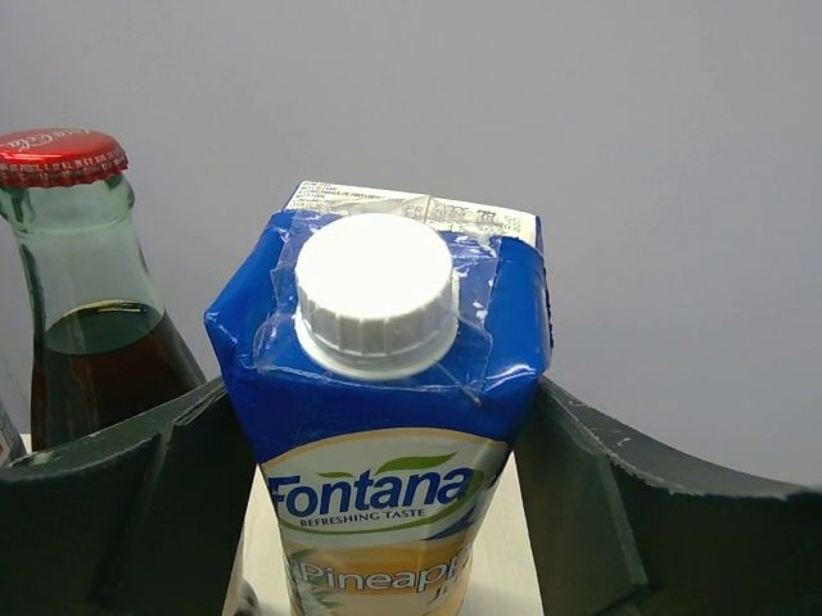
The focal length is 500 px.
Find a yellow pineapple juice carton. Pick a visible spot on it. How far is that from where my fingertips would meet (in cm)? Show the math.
Where the fingertips would meet: at (389, 371), depth ≈ 14.9 cm
Yellow pineapple juice carton: at (387, 386), depth ≈ 9.7 cm
Ahead = object depth - fingertip depth = 9.7 - 14.9 = -5.2 cm
Right of the fingertips ≈ 0.2 cm
Down from the fingertips ≈ -0.3 cm
Total distance = sqrt(ahead^2 + right^2 + down^2) = sqrt((-5.2)^2 + 0.2^2 + (-0.3)^2) = 5.2 cm
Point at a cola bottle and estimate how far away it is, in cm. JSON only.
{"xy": [77, 295], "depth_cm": 12.3}
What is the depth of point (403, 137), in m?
0.38
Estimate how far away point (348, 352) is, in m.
0.10
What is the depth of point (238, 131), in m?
0.39
